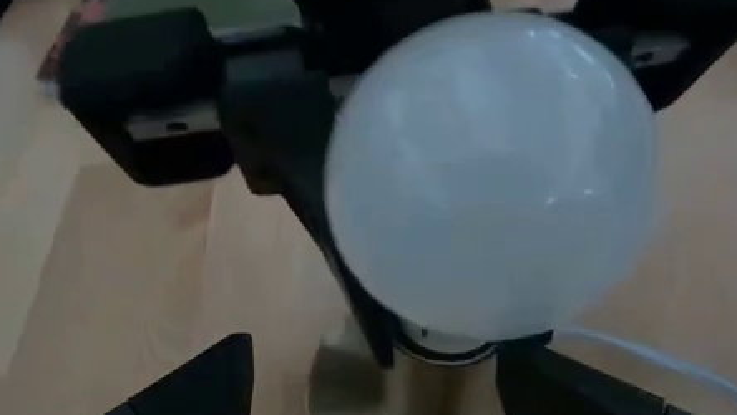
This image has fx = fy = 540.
Query: Would you say the end effector should go up or down, in its camera view, to point directly at the lightbulb?
Result: Up
Query: What lateral offset separates the lightbulb from the gripper's fingertips?
Result: 1.6 cm right
